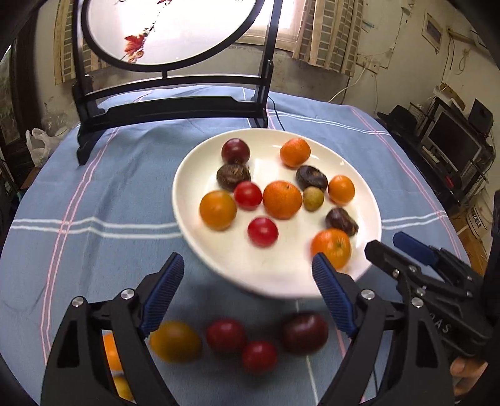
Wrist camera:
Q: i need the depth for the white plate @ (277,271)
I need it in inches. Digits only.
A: 6.9
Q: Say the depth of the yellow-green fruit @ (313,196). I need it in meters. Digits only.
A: 0.220
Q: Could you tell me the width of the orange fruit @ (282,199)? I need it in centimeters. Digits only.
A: 4.3
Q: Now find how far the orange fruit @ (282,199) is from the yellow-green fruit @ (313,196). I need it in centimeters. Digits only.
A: 4.8
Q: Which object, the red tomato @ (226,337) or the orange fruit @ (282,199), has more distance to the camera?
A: orange fruit
